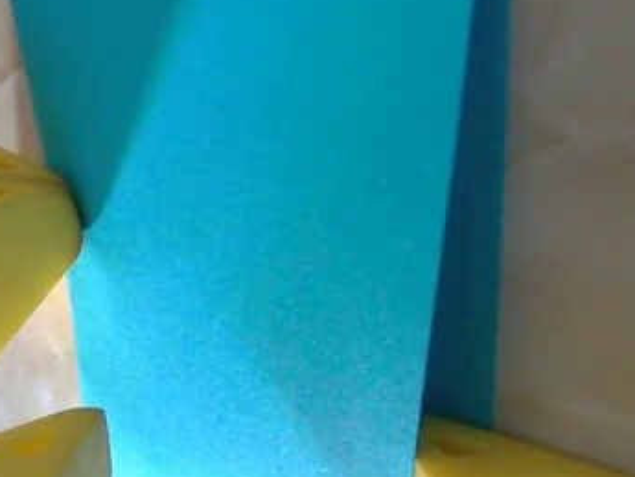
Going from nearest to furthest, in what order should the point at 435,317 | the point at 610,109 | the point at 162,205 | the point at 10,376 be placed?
1. the point at 610,109
2. the point at 435,317
3. the point at 162,205
4. the point at 10,376

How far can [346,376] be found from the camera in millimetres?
99

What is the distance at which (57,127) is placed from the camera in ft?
0.435

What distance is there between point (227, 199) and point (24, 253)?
45 mm

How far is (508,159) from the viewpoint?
0.074 meters

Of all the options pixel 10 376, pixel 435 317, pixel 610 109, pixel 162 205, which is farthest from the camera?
pixel 10 376

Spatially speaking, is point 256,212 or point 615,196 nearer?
point 615,196

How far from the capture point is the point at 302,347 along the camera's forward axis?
0.340 feet

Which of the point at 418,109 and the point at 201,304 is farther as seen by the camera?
the point at 201,304

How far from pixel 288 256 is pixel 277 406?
26 mm

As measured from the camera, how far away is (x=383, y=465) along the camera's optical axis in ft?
0.324

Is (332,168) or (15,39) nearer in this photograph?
(332,168)

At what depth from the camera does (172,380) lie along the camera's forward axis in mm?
132

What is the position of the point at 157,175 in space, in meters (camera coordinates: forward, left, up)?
(0.115, 0.026, 0.010)

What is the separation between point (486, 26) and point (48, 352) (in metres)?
0.139

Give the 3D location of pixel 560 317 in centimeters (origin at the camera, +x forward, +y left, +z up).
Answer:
(7.7, -2.4, -0.8)

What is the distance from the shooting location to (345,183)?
0.088 meters

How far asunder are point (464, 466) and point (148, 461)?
90 millimetres

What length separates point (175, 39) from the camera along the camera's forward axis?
0.330 ft

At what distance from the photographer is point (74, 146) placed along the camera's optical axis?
13.0 cm

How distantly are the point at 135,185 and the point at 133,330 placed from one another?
0.031m

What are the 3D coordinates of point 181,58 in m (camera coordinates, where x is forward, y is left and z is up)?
(0.101, 0.020, 0.026)
